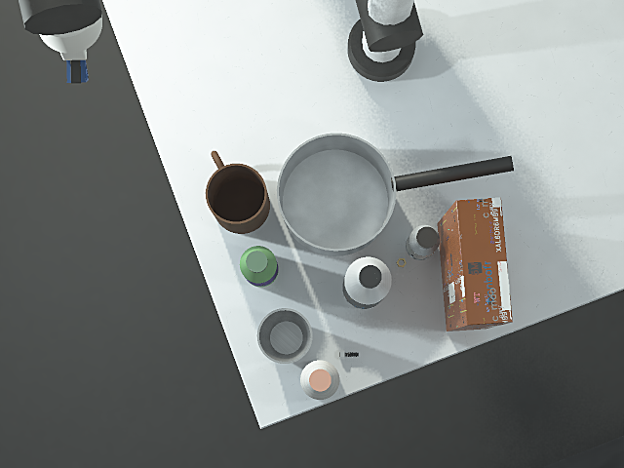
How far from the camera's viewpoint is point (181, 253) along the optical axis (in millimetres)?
2504

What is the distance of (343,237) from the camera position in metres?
1.630

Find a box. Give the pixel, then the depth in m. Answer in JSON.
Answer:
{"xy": [474, 265], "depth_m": 1.404}

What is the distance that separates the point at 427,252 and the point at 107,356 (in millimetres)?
1146

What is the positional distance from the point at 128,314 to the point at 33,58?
64.5 cm

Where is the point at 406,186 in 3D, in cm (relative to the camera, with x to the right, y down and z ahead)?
(13.4, -6.7, 154.8)

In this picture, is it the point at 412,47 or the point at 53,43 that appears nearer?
the point at 53,43

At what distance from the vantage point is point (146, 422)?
2456 mm

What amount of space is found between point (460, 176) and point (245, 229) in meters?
0.321

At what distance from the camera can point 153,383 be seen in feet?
8.092

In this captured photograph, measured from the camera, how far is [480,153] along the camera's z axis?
5.410ft

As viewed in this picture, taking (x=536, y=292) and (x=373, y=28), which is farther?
(x=536, y=292)

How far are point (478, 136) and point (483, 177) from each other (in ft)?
0.208

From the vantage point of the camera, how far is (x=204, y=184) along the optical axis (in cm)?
164.4

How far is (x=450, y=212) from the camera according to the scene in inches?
58.01

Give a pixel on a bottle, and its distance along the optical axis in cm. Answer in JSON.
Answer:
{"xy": [367, 283], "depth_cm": 142.5}

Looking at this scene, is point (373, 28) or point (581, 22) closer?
point (373, 28)

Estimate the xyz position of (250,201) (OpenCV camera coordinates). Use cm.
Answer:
(-9.3, -4.9, 163.7)

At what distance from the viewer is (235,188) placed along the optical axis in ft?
5.379
